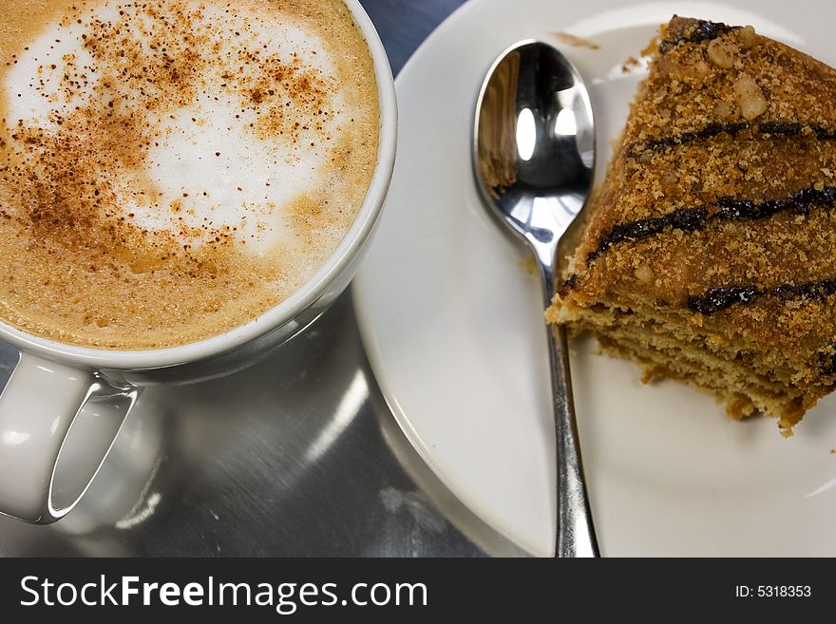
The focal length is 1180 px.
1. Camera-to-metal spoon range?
28.2 centimeters
